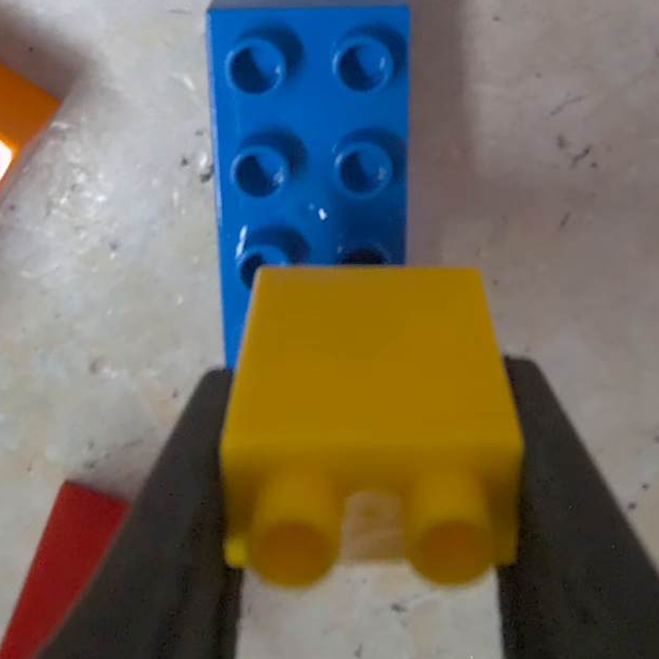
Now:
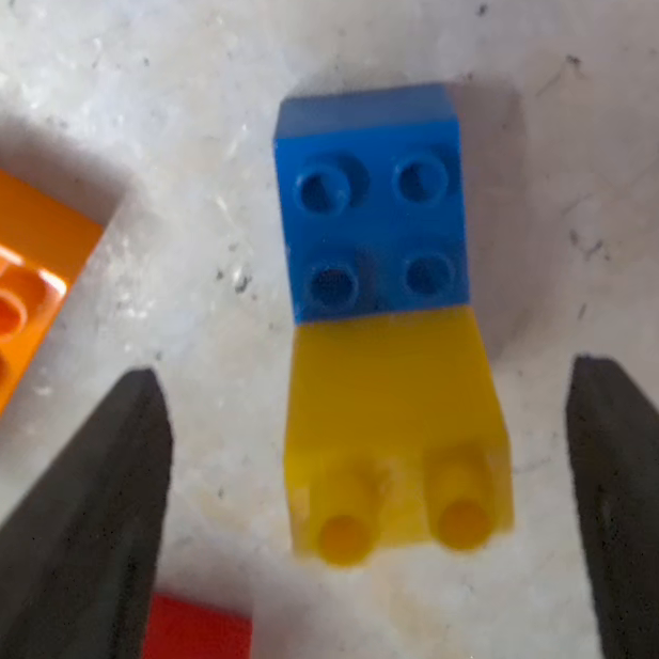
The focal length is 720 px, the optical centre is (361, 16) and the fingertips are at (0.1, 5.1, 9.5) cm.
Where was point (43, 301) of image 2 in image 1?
out of view
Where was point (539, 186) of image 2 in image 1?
[529, 84]
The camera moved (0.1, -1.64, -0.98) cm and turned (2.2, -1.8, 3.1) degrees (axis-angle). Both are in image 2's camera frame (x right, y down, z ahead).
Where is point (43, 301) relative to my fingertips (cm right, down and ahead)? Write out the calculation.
In image 1: out of view, so can't triangulate
Estimated depth ~ 12.5 cm
Right of the camera ~ -5.5 cm
Down from the camera ~ 4.6 cm
Offset = (right, down, depth) - fingertips = (-5.5, 4.6, 12.5) - (0.1, 5.1, 9.5) = (-5.6, -0.5, 3.0) cm
Between the fingers? no
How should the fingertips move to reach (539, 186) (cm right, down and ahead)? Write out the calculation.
In image 1: (529, 84)
Lens distortion: small, but non-square pixels can throw off triangulation
Estimated depth ~ 14.5 cm
Right of the camera ~ 3.6 cm
Down from the camera ~ 3.2 cm
Offset = (right, down, depth) - fingertips = (3.6, 3.2, 14.5) - (0.1, 5.1, 9.5) = (3.5, -1.9, 5.0) cm
Between the fingers? no
